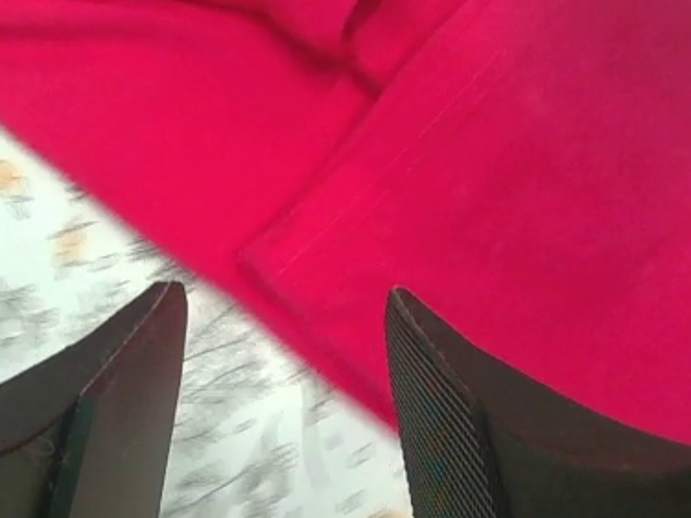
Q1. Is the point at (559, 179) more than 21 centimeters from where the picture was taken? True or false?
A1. true

